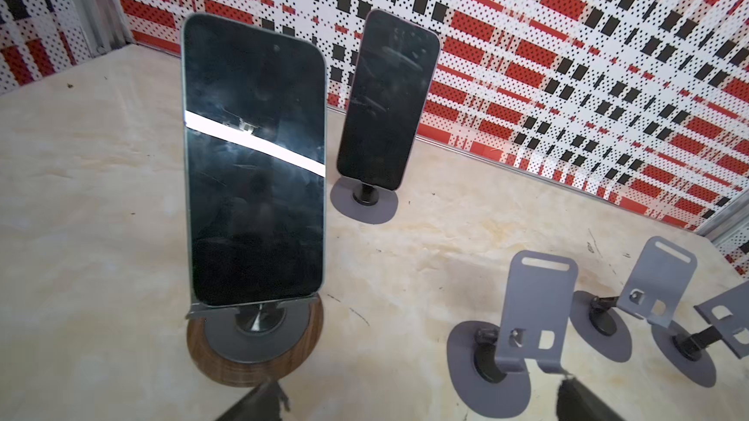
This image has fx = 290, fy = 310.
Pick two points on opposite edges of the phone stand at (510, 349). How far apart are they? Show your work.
Physical size ≈ 13.7 cm
Edge pixels: (465, 403), (577, 269)
Size in pixels = √((577 − 465)² + (403 − 269)²) = 175 px
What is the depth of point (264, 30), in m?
0.161
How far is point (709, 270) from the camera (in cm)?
54.5
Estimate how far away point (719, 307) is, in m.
0.368
